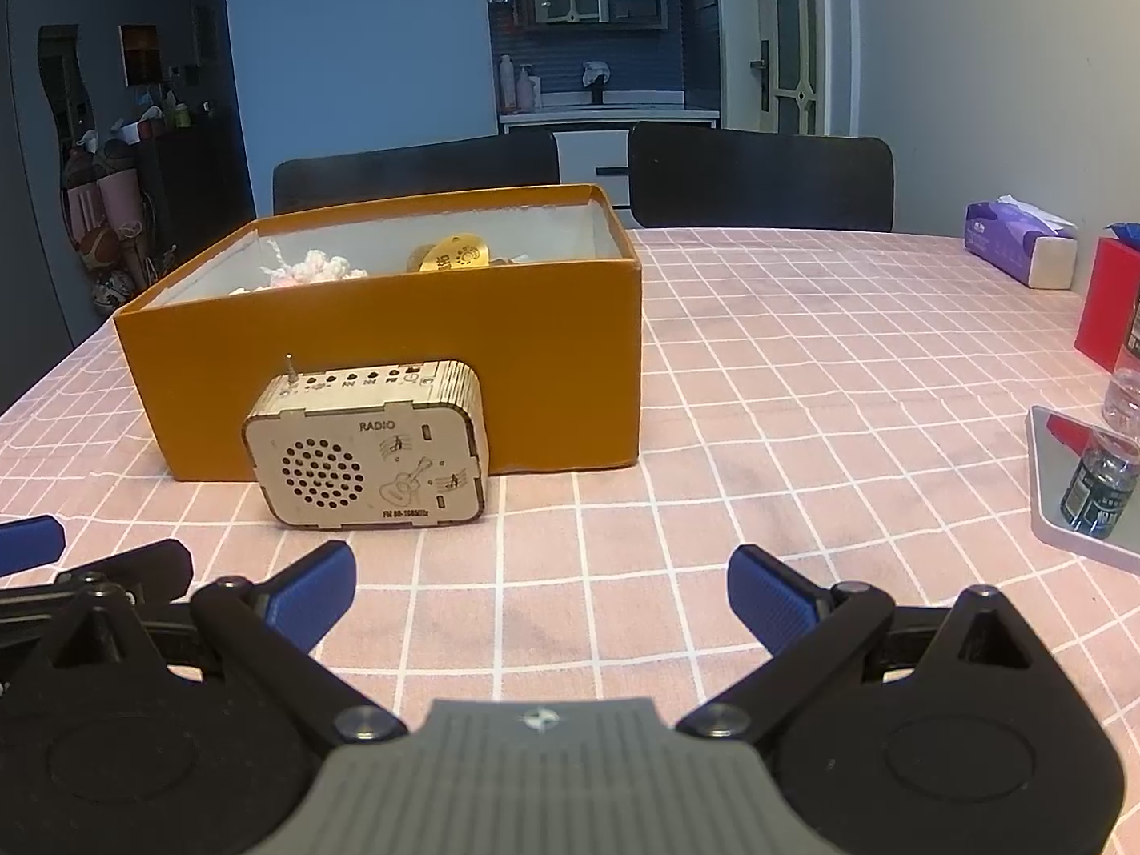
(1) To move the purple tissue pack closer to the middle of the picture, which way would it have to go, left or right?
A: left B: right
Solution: A
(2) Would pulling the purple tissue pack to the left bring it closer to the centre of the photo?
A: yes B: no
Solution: A
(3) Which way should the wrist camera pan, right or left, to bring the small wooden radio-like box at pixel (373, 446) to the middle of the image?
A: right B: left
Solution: B
